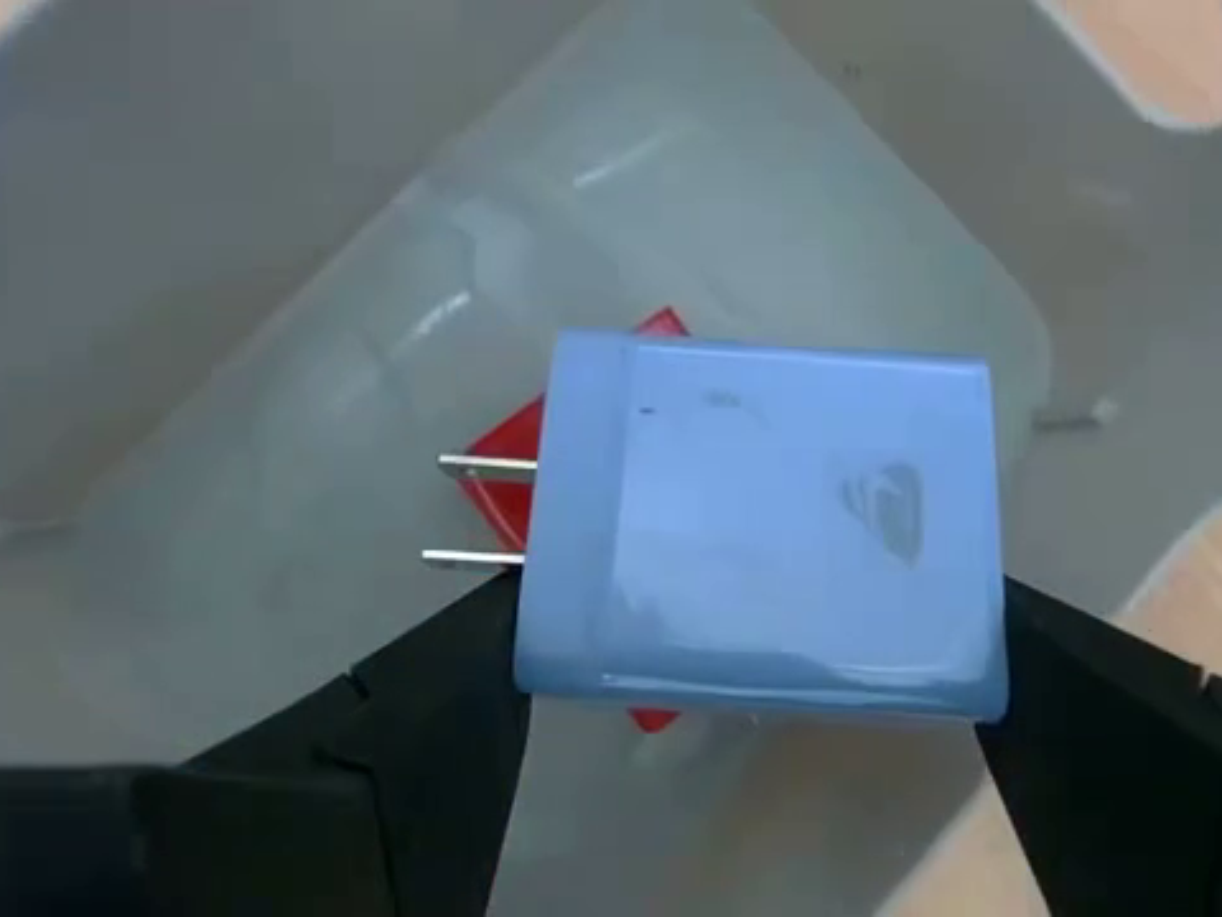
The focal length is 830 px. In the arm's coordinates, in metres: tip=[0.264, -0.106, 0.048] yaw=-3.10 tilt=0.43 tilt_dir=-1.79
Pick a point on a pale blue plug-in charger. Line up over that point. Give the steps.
Pale blue plug-in charger: at (757, 526)
Where the gripper would land: (743, 603)
Gap right in the picture ≈ -0.002 m
Gap up in the picture ≈ 0.011 m
Picture right, in the arm's axes = (cos(yaw), sin(yaw)) = (cos(-3.10), sin(-3.10)) = (-0.999, -0.042)
Picture up, in the arm's axes = (-sin(yaw), cos(yaw)) = (0.042, -0.999)
Move = gap right · picture right + gap up · picture up = -0.002 · (-0.999, -0.042) + 0.011 · (0.042, -0.999) = (0.002, -0.011) m
New position = tip + move = (0.264, -0.106) + (0.002, -0.011) = (0.266, -0.117) m
Length of the move = √(0.002² + (-0.011)²) = 0.011 m
Lined up already (within 0.02 m)? 0.011 < 0.02, so yes
